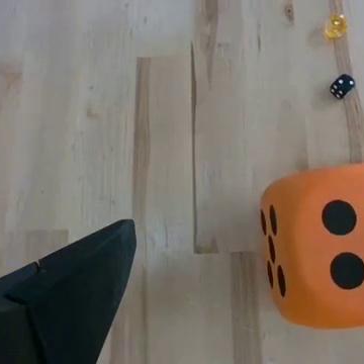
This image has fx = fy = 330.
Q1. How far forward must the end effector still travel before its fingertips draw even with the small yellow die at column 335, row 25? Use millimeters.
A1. The small yellow die at column 335, row 25: 205 mm.

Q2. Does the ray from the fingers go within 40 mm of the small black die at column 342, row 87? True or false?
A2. false

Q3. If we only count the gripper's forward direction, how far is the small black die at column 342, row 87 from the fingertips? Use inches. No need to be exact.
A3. About 7 in along the axis.

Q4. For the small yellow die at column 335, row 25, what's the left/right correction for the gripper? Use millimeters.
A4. 76 mm right.

